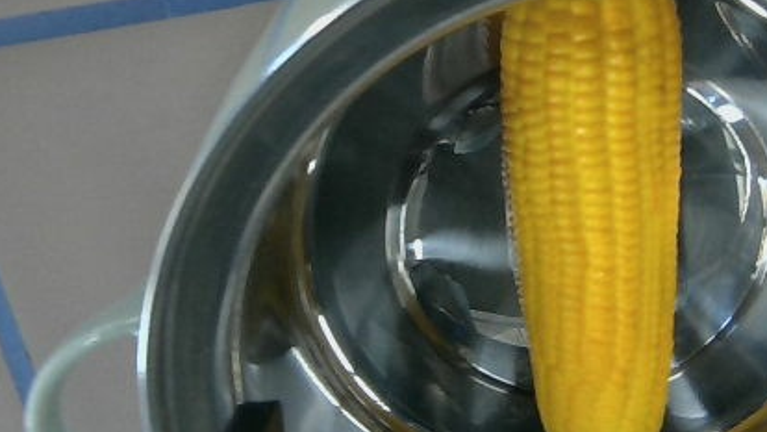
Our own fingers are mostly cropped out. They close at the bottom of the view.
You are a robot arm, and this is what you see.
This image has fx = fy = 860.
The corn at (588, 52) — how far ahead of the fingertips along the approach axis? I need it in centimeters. Approx. 6.7 centimeters.
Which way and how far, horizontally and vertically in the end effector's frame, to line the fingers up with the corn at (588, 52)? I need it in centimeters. 1.8 centimeters to the right; 6.6 centimeters up.
